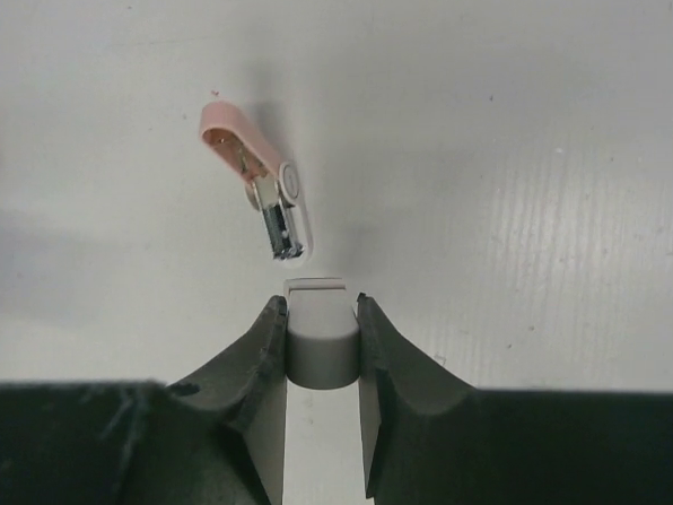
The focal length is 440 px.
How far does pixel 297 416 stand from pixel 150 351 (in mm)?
125

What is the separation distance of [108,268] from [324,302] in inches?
10.25

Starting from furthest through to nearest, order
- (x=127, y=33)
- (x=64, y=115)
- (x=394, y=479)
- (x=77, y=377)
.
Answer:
(x=77, y=377) > (x=64, y=115) > (x=127, y=33) > (x=394, y=479)

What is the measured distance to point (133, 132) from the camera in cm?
30.8

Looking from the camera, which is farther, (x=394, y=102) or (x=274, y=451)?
(x=394, y=102)

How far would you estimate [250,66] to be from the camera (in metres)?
0.276

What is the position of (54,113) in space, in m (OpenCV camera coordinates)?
(-0.211, -0.104, 0.324)

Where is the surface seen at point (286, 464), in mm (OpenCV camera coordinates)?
(-37, 155, 318)

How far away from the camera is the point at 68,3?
1.003 feet

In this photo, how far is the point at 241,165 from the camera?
0.247 meters

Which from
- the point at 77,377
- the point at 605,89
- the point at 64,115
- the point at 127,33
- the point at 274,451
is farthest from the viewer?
the point at 77,377

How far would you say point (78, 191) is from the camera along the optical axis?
1.083ft

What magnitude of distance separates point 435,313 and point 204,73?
0.213 m

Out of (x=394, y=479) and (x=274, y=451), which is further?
(x=274, y=451)

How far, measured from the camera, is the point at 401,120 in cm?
25.6

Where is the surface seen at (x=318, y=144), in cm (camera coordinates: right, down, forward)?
(-1.1, -6.7, 27.2)

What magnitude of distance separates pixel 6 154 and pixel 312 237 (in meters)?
0.265

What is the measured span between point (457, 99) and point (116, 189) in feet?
0.801

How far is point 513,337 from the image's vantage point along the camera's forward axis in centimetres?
25.9

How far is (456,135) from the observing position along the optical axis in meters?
0.250

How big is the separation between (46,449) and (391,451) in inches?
2.10

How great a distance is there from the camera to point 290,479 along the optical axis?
0.319 m

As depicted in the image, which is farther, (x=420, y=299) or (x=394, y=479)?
(x=420, y=299)
